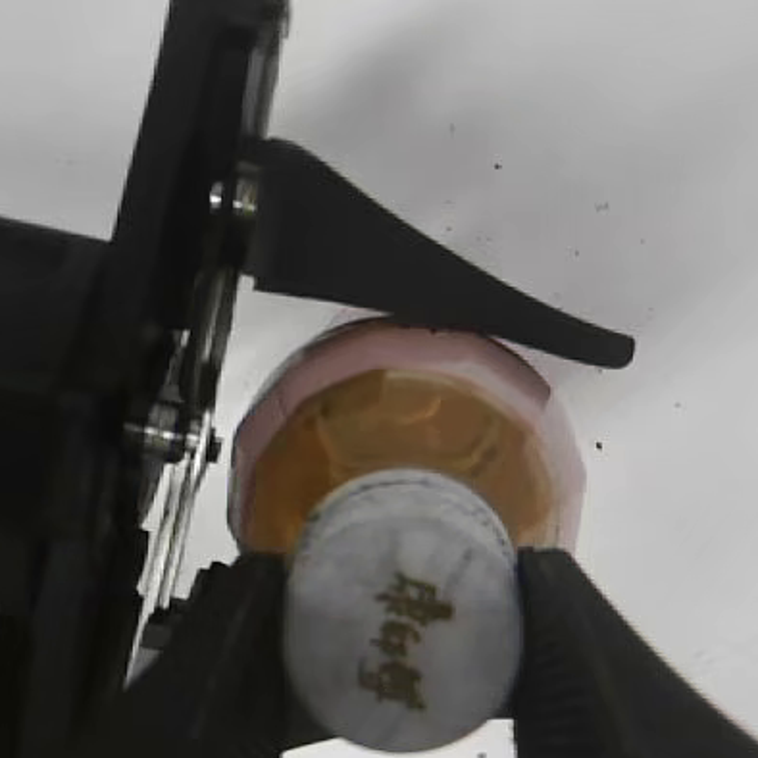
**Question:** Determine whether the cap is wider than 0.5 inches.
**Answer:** Yep

